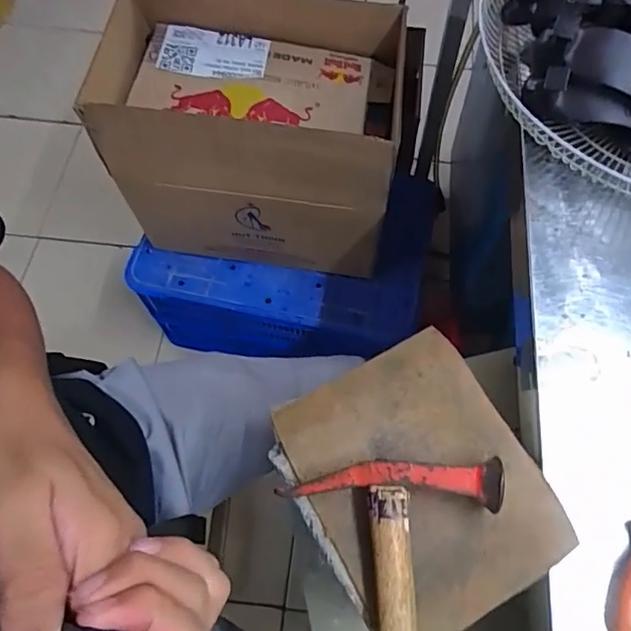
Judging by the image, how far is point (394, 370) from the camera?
1.294 ft

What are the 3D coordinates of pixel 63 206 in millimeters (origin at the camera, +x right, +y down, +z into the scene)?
(-856, -372, 1817)

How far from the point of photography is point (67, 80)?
1.98m

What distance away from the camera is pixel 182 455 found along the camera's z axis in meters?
0.53

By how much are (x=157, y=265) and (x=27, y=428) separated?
33.76 inches

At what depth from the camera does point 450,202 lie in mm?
1578

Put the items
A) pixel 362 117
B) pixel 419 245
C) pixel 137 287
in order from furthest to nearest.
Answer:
pixel 419 245 → pixel 137 287 → pixel 362 117

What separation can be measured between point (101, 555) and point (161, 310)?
0.94m

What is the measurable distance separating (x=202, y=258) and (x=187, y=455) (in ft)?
1.90

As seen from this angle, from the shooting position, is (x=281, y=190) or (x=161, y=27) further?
(x=161, y=27)

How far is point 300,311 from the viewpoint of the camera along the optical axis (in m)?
1.00

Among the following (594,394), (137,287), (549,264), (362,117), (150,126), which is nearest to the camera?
(594,394)

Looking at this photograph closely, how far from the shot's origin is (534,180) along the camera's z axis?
49.9cm

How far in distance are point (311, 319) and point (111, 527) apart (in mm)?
792

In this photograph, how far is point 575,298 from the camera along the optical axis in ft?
1.47

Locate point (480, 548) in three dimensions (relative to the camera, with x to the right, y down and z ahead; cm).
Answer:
(11.2, 15.8, 34.4)

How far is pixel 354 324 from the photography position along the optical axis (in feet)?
3.27

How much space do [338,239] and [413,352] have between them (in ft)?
1.79

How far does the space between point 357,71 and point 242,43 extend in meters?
0.20

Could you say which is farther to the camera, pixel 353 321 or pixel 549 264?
pixel 353 321

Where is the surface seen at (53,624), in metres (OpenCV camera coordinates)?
(-0.094, 0.111, 0.191)

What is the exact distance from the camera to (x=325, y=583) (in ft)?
1.55

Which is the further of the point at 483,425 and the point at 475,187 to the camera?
the point at 475,187
